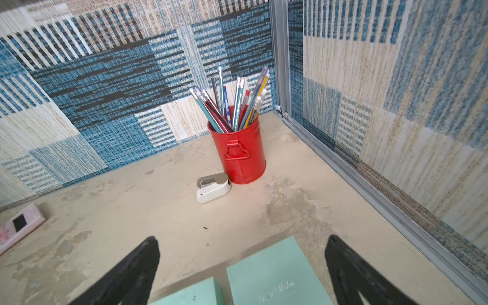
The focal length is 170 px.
### Please say if the larger mint-green box at (273, 277) is on the left or right of the tool.
[1] right
[2] left
[1]

### End effector frame, image vertical: up or down toward the larger mint-green box at (273, 277)?
[1] up
[2] down
[2]

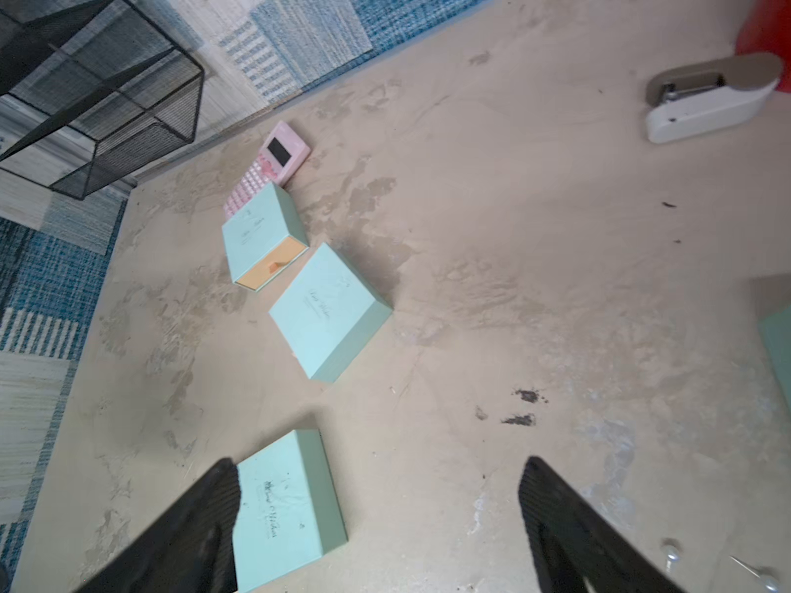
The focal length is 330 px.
### Please say if the mint-green box at (329, 314) is on the left or right of the tool.
[1] left
[2] right
[1]

